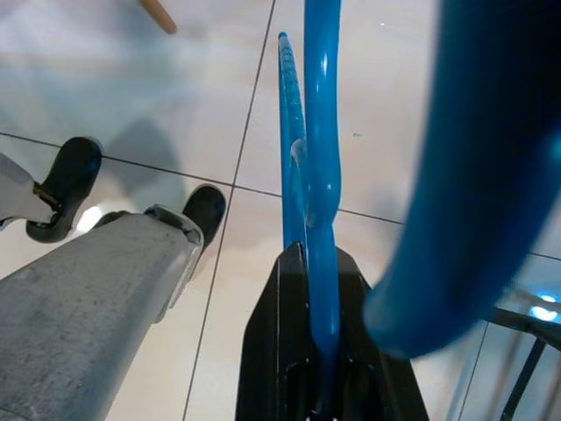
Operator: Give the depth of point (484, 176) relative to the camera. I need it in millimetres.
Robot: about 51mm
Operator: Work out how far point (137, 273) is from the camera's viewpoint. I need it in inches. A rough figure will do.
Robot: about 7in
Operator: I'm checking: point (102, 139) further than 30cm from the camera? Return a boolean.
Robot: true
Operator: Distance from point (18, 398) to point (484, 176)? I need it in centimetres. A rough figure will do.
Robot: about 13cm
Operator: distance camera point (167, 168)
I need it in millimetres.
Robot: about 646mm
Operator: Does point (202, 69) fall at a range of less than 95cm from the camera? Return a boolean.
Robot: true
